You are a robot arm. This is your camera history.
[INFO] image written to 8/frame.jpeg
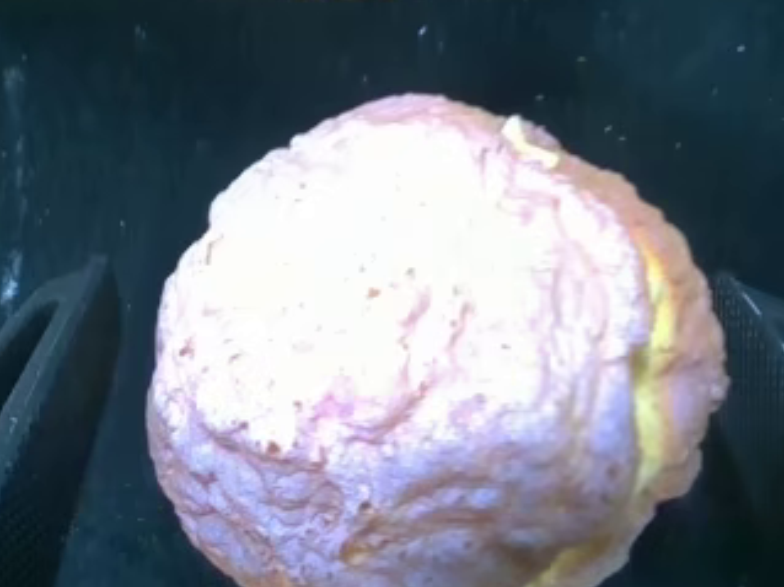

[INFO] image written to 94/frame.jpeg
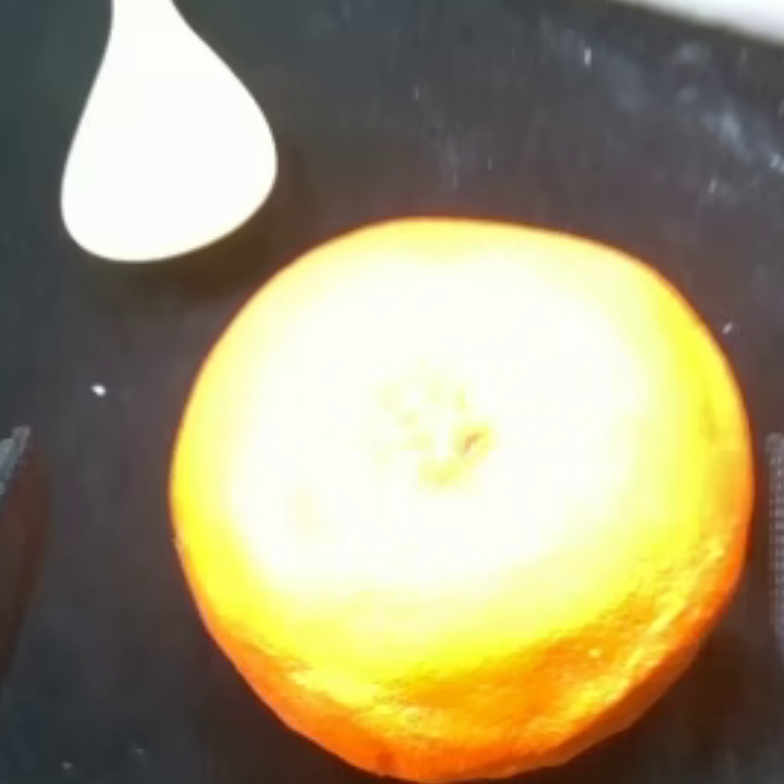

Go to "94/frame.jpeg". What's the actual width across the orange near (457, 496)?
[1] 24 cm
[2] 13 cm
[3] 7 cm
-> [3]
